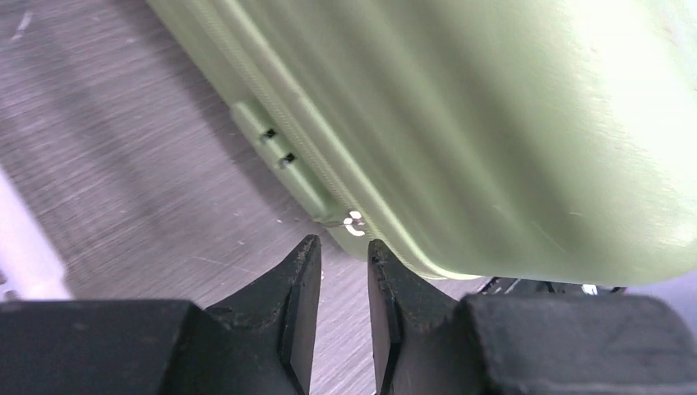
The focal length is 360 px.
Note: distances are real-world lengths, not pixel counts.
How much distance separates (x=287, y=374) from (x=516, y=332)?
54 millimetres

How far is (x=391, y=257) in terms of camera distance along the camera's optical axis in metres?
0.112

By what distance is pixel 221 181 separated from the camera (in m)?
0.274

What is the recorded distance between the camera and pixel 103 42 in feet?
0.820

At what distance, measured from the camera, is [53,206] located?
0.230 metres

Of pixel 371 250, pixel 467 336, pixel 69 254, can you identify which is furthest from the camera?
pixel 69 254

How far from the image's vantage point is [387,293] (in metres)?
0.085

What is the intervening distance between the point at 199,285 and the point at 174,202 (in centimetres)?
6.4

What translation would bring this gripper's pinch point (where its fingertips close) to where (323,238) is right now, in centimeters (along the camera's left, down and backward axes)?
(1.9, 1.5, -15.3)

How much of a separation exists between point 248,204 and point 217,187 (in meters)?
0.027

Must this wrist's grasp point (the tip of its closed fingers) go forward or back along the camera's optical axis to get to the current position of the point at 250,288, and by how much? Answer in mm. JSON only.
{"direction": "back", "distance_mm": 61}

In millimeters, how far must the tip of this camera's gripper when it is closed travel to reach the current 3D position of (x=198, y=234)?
158

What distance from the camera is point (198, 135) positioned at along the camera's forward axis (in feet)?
0.886

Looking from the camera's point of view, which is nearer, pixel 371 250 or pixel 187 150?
pixel 371 250

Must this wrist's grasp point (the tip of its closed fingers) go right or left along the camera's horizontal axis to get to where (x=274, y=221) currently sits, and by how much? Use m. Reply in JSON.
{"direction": "left", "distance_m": 0.057}

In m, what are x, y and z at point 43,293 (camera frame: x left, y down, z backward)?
(0.138, 0.042, -0.158)

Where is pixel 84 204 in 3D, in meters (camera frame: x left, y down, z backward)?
(0.177, 0.003, -0.236)

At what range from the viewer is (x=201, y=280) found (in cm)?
26.1

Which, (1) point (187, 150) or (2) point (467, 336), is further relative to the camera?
(1) point (187, 150)

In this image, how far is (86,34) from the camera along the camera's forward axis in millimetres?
246

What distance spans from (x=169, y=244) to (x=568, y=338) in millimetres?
269

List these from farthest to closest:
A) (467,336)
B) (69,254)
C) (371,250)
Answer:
(69,254), (371,250), (467,336)

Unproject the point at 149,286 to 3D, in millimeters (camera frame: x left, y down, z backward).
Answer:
(140, 61, -247)

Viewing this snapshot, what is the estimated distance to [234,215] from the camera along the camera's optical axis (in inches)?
10.84

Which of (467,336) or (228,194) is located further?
(228,194)

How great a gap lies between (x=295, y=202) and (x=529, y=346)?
27.2cm

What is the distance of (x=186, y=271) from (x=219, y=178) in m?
0.073
